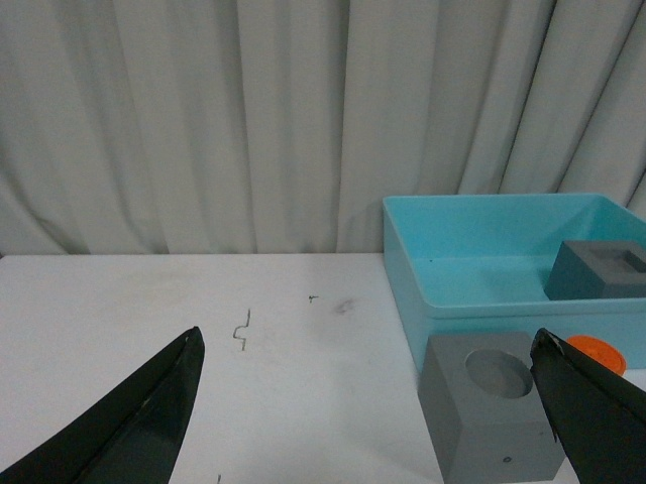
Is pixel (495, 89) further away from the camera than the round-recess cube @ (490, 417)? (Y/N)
Y
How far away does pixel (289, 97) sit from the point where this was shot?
48.1 cm from the camera.
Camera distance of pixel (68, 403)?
Approximately 39.1 cm.
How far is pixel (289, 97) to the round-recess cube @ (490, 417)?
Estimated: 39.4 cm.
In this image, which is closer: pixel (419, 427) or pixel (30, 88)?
Pixel (419, 427).
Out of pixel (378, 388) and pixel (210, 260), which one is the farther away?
Pixel (210, 260) is more distant.
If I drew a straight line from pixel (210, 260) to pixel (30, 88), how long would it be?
Somewhere around 30.2 cm.
